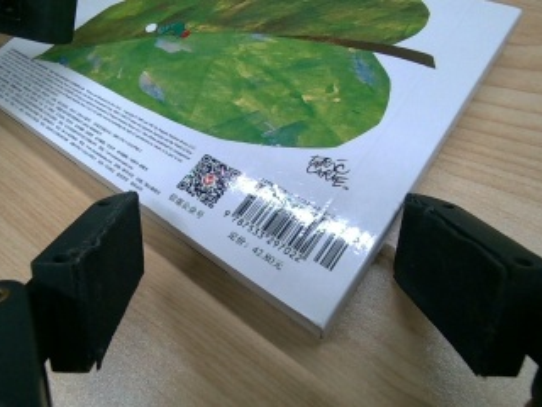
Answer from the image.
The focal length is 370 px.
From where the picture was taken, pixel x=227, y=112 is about 11.2 centimetres away.
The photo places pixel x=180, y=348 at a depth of 10.0 centimetres.
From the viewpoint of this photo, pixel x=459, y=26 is 12.0 centimetres away.
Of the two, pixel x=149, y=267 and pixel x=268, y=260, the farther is pixel x=149, y=267.
